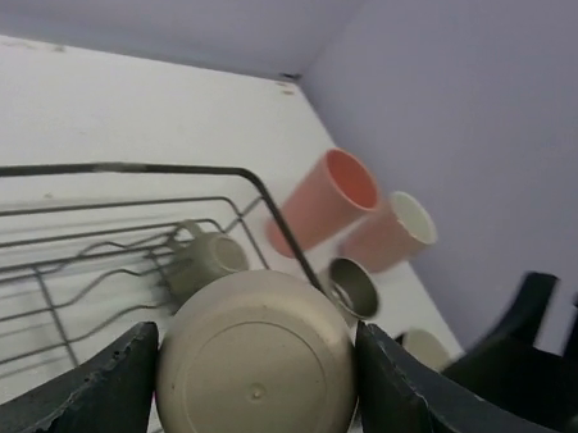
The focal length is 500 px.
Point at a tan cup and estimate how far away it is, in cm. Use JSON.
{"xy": [255, 395], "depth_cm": 12.8}
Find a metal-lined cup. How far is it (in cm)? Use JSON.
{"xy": [346, 282], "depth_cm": 57.1}
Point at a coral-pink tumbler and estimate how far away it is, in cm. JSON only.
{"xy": [338, 192], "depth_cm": 53.5}
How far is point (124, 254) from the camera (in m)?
0.47
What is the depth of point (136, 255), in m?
0.48
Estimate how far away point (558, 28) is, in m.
0.68
